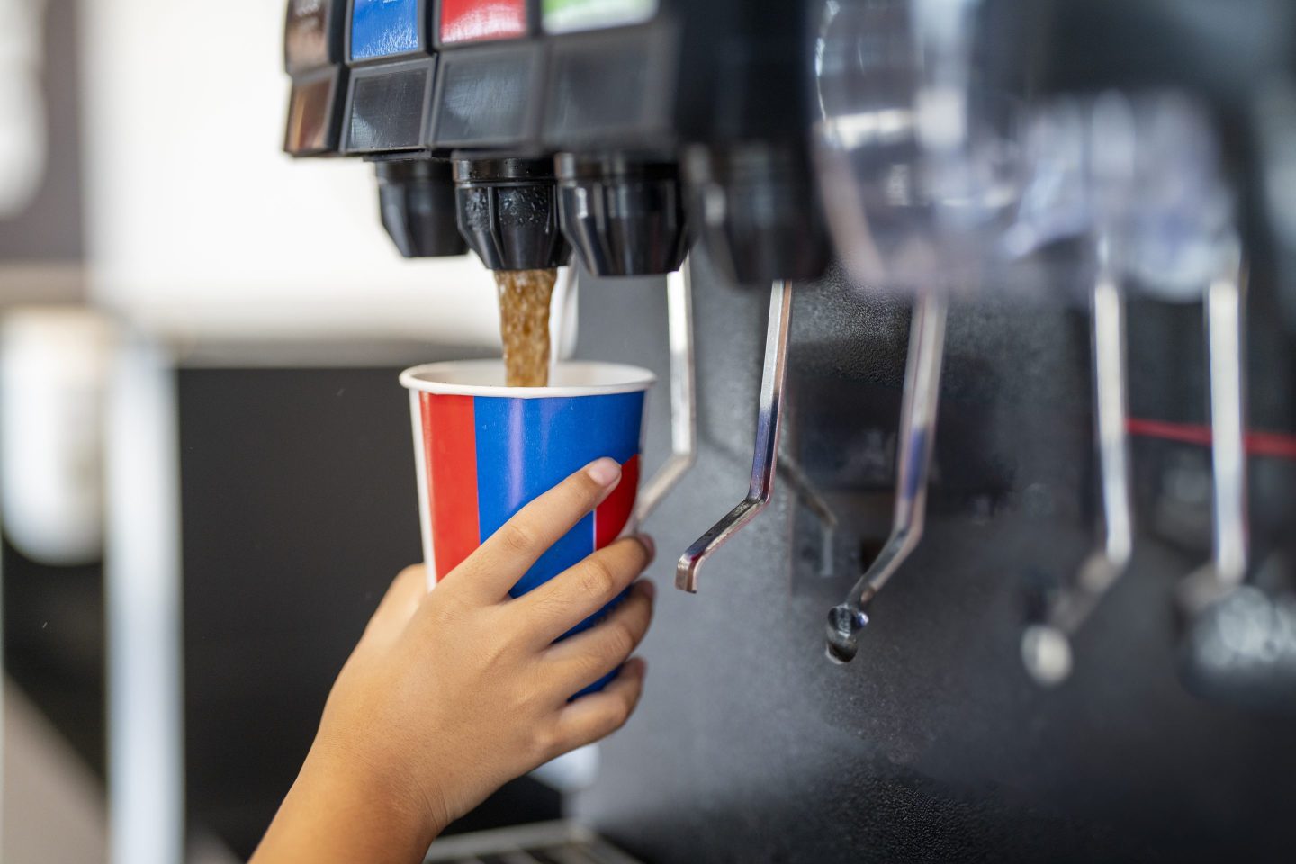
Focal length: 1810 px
Q: Need depth of the metal dispenser lever at <1115, 486> from the camera. No need to be exact.
A: 509 millimeters
Q: how long is the metal dispenser lever at <1115, 486> actually, not in the image
No need to be exact.
A: 125 millimeters
Q: I'm curious how wide the black nozzle at <757, 211> is. No need to be exact.
A: 45 millimeters
Q: What size is the white cup rim at <494, 371> along its longest edge? No need to be exact.
A: 90 millimeters
Q: The red and blue cup at <520, 456> less wide than 40 millimeters?
A: No
